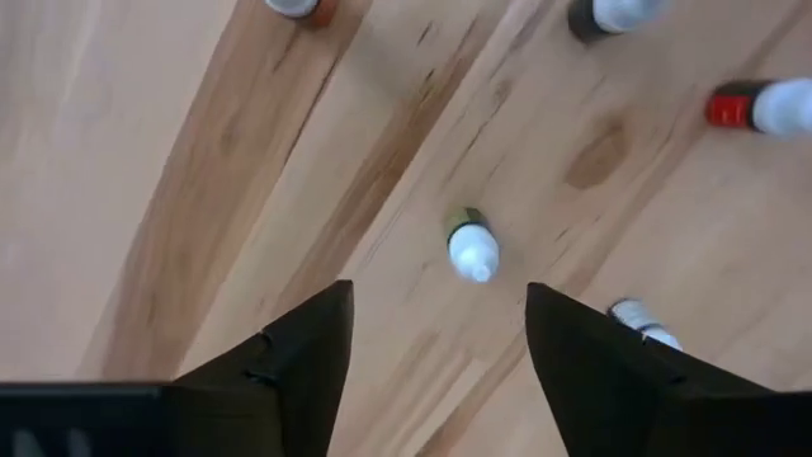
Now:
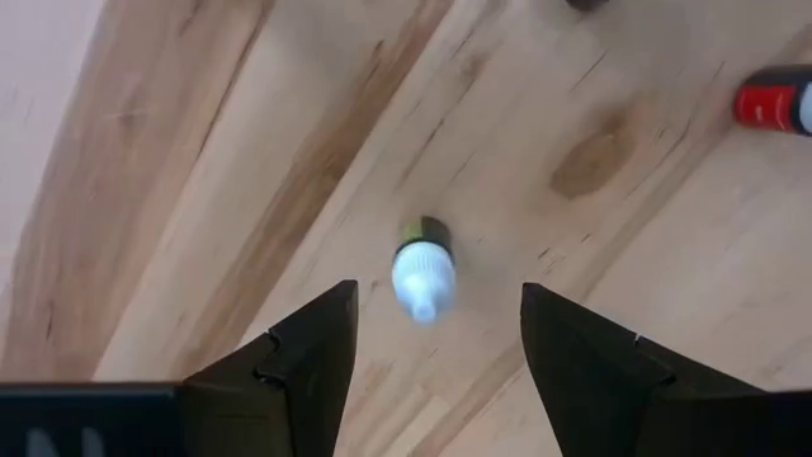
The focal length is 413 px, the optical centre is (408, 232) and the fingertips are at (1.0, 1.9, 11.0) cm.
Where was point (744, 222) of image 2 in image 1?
[722, 204]
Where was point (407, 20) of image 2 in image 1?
[452, 54]
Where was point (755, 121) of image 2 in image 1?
[722, 123]
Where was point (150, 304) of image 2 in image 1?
[236, 291]
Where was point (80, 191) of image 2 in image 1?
[186, 196]
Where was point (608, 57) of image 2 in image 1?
[609, 77]
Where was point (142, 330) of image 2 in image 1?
[228, 315]
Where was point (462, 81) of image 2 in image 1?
[495, 100]
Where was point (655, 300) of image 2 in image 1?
[653, 267]
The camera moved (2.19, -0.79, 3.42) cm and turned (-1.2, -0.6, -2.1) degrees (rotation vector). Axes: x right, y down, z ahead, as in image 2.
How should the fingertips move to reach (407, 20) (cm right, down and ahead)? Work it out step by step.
In image 1: (452, 54)
Lens distortion: small
With the camera's turn undone = (452, 54) rotated by (1.2, 0.6, 2.1) degrees = (464, 45)
Parallax in x = 464 - 407 = 57 px
Pixels from centre = 464 - 408 = 56 px
Depth = (focal length × move right - pixels from centre × move ahead) / parallax = (413 × 2.19 - 56 × 3.42) / 57 = (904.47 - 191.52) / 57 = 712.95 / 57 = 12.5 cm
Right of the camera = (x - centre x) × depth / focal length = (407 - 408) × 12.5 / 413 = 0.0 cm
Down from the camera = (y - centre y) × depth / focal length = (20 - 232) × 12.5 / 413 = -6.4 cm
Offset = (right, down, depth) - fingertips = (0.0, -6.4, 12.5) - (1.0, 1.9, 11.0) = (-1.0, -8.3, 1.5) cm
Between the fingers? no
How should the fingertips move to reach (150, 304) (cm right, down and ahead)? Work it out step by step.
In image 1: (236, 291)
Lens distortion: small
With the camera's turn undone = (236, 291) rotated by (1.2, 0.6, 2.1) degrees = (240, 276)
Parallax in x = 240 - 150 = 90 px
Pixels from centre = 240 - 408 = -168 px
Depth = (focal length × move right - pixels from centre × move ahead) / parallax = (413 × 2.19 - (-168) × 3.42) / 90 = (904.47 - (-574.56)) / 90 = 1479.03 / 90 = 16.4 cm
Right of the camera ≈ -10.4 cm
Down from the camera ≈ 2.9 cm
Offset = (right, down, depth) - fingertips = (-10.4, 2.9, 16.4) - (1.0, 1.9, 11.0) = (-11.4, 1.0, 5.4) cm
Between the fingers? no
